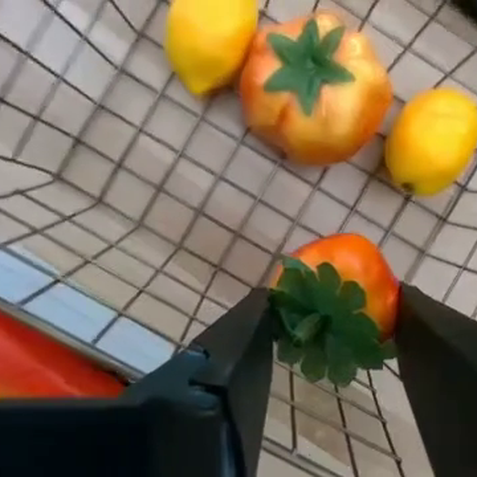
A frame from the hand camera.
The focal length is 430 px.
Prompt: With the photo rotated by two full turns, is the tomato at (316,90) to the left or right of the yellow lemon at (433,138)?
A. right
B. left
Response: B. left

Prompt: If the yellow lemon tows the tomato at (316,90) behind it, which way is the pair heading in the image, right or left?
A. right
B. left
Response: A. right

